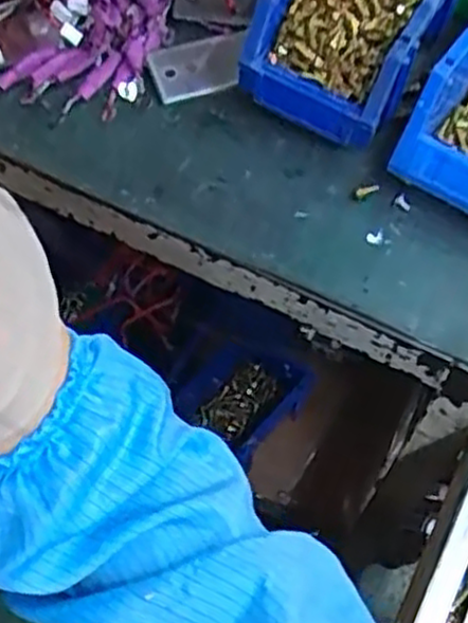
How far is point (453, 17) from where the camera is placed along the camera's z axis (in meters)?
0.637

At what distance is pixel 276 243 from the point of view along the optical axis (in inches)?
20.40

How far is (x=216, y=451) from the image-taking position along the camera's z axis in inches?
13.67

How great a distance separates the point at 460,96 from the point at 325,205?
12.3 cm

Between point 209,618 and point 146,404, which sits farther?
point 146,404

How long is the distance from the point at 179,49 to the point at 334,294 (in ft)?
0.725

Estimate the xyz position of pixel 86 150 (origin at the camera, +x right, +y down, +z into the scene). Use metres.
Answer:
(-0.100, -0.106, 0.546)

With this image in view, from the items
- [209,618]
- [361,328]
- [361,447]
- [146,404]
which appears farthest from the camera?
[361,447]

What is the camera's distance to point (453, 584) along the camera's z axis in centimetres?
42.2

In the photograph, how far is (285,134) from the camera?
21.84 inches

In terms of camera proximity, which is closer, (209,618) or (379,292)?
(209,618)

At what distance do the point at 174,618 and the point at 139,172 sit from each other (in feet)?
1.077

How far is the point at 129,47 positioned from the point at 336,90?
150mm

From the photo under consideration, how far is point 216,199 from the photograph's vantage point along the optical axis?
53.6cm

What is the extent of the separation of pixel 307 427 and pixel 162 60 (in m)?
0.491

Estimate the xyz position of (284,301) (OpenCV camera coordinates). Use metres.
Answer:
(0.033, -0.005, 0.501)

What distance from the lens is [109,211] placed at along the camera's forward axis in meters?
0.515

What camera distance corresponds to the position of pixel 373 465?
2.924ft

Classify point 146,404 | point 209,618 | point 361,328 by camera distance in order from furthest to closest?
1. point 361,328
2. point 146,404
3. point 209,618

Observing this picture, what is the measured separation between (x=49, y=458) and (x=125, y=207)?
252 mm

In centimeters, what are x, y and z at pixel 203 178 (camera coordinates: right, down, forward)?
(-2.0, -8.8, 53.9)

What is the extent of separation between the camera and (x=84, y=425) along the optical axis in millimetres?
299

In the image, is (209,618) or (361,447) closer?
(209,618)
